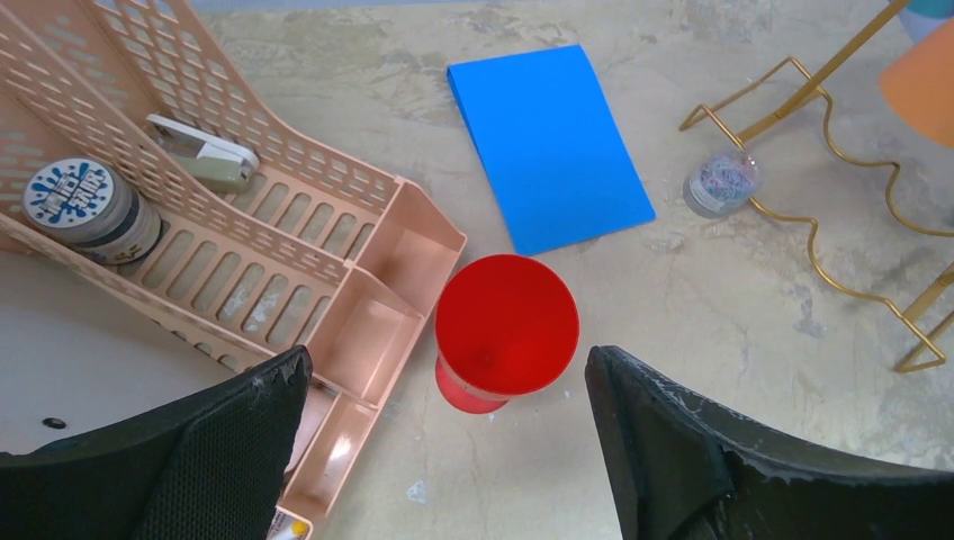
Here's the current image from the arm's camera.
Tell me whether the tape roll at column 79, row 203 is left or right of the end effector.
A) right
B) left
B)
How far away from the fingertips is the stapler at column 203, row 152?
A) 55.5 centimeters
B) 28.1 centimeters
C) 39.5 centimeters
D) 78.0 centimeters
C)
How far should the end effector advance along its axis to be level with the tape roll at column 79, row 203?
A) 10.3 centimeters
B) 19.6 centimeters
B)
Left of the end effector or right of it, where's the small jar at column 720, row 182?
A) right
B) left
A)
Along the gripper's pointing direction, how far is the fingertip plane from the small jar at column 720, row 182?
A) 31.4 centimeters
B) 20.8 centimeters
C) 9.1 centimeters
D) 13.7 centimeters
A)
